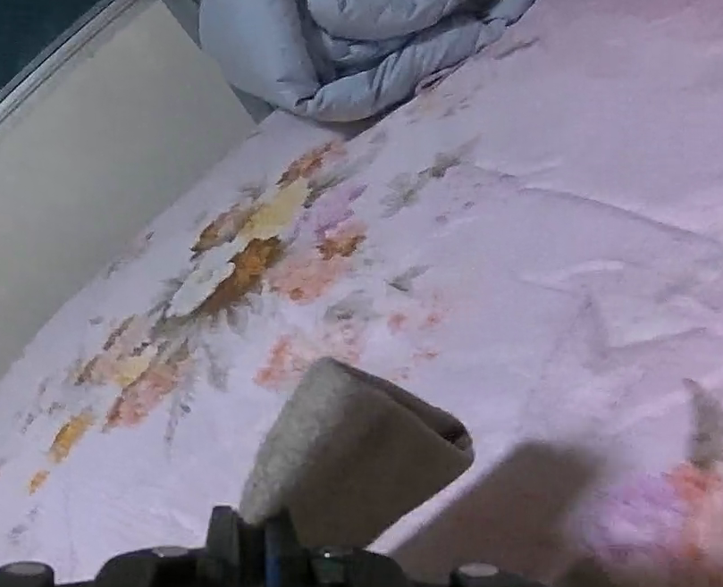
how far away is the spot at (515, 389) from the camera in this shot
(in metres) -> 0.349 m
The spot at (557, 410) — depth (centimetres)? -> 32.0 cm
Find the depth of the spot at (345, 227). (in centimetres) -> 64.6 cm
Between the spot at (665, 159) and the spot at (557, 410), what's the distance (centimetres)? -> 21.3 cm
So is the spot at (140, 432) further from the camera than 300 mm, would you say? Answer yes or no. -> yes
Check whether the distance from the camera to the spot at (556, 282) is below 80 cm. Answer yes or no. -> yes
